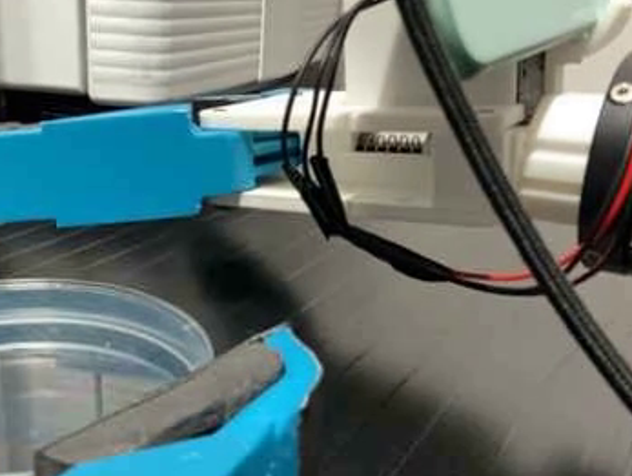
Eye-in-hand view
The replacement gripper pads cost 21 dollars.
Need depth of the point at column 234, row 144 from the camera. roughly 0.242 m
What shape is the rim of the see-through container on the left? Its rim is round.
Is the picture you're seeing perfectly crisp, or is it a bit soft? It's a bit soft, with fine details looking slightly blurry.
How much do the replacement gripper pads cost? The replacement gripper pads cost 21 dollars.
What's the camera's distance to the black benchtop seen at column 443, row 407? roughly 0.227 m
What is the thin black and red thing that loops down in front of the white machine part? It is a bundle of electrical wires.
